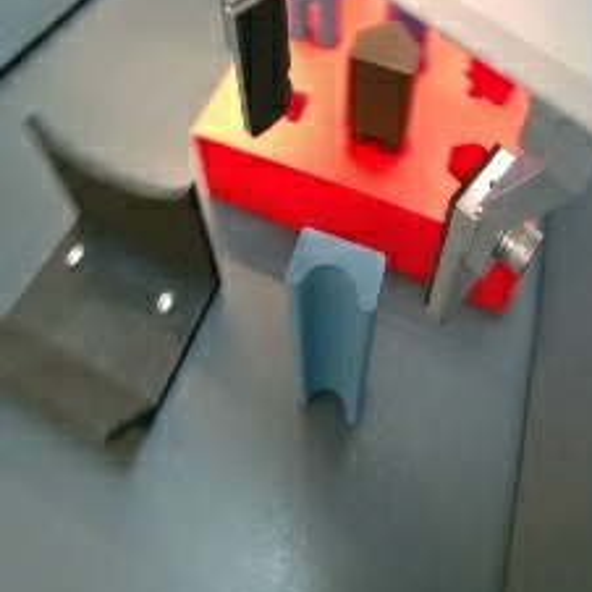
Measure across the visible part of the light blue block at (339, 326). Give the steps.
True span ≈ 3.7 cm
Edges: (292, 319), (372, 332)
Apparent span = √((372 − 292)² + (332 − 319)²) = 81 px
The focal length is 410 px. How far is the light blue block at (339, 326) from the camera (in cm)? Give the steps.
Distance = focal length × true span / apparent span = 410 × 3.7 / 81 = 18.7 cm
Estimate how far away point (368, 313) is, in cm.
16.3
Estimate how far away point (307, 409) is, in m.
0.249
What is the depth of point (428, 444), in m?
0.241
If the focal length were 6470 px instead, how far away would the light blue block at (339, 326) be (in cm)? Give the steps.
Distance = focal length × true span / apparent span = 6470 × 3.7 / 81 = 295.5 cm
